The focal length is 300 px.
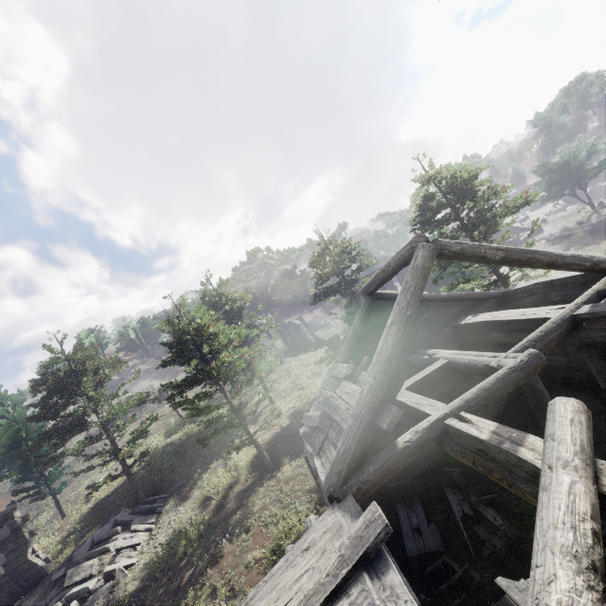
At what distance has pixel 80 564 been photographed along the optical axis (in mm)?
14383

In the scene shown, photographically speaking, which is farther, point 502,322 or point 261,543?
point 261,543

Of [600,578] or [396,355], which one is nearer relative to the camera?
[600,578]

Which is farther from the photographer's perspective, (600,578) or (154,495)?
(154,495)

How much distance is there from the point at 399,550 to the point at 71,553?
57.0 ft

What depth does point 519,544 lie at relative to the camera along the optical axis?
6.52m

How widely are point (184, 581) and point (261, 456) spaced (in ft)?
16.9

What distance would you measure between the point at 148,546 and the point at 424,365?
1524 centimetres

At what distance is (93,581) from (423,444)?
1651cm

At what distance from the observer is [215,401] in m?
35.0

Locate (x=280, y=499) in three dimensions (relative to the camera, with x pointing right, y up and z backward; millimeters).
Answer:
(-926, -8176, -12609)

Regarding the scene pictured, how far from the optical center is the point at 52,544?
768 inches

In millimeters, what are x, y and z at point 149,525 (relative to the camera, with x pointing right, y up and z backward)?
(-7772, -11215, -15305)

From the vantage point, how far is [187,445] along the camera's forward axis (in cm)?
2447

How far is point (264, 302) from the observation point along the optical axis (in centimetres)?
7206

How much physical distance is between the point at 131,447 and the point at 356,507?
15.8m

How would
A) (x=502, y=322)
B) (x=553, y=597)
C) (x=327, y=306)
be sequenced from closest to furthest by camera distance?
(x=553, y=597)
(x=502, y=322)
(x=327, y=306)

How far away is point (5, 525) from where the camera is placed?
1574 cm

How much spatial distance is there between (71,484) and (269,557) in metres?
28.5

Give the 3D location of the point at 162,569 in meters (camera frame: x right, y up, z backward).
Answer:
(-5.64, -10.70, -12.16)

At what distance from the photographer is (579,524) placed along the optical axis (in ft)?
8.21

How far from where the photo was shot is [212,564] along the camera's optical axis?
10812 mm

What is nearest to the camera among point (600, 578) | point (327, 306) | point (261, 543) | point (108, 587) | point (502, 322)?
point (600, 578)
